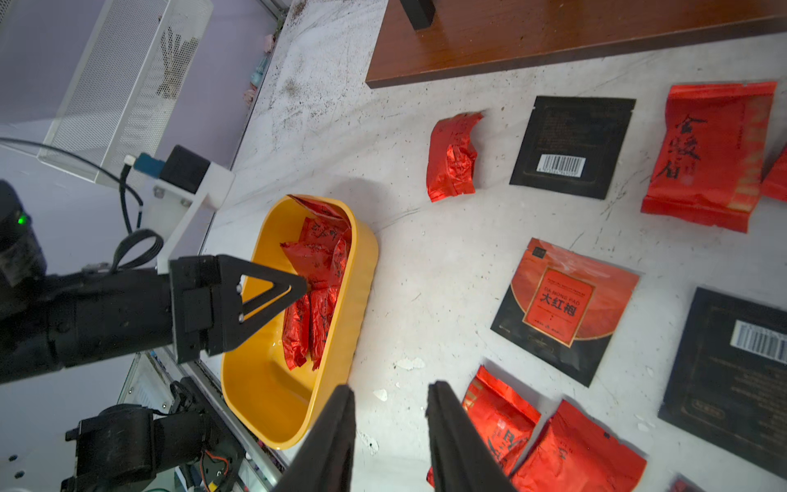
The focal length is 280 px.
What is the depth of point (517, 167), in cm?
27.3
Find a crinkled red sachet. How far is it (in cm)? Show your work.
Location: (452, 151)
Edges: (449, 196), (457, 115)
Size in pixels = √((457 - 449)² + (196 - 115)²) = 81 px
True size ≈ 8.3 cm
Distance from the camera = focal length · true size / size in pixels = 280 · 8.3 / 81 = 28.7 cm
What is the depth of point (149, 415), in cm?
36.5
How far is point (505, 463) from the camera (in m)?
0.214
